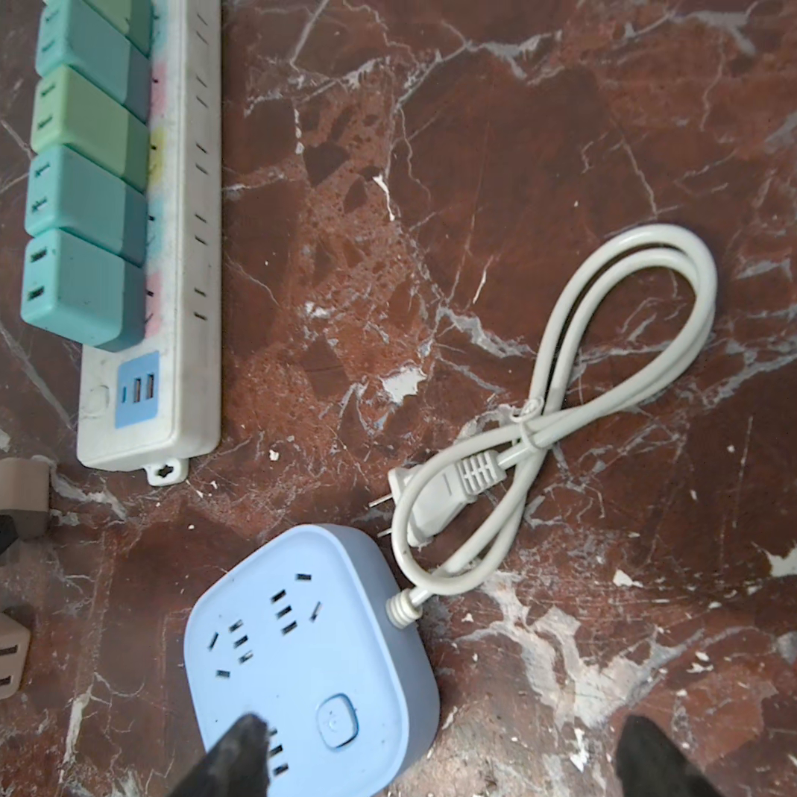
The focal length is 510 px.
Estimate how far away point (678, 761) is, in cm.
7.8
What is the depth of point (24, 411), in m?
0.363
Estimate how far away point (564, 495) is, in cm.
19.3
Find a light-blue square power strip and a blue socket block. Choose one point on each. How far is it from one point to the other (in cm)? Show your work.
Light-blue square power strip: pixel (298, 654), depth ≈ 19.8 cm
Blue socket block: pixel (84, 296), depth ≈ 23.8 cm
Offset across the image ≈ 18.2 cm
Depth offset = 23.8 - 19.8 = 4.0 cm
Total distance = sqrt(offset across the image^2 + depth offset^2) = sqrt(18.2^2 + 4.0^2) = 18.6 cm
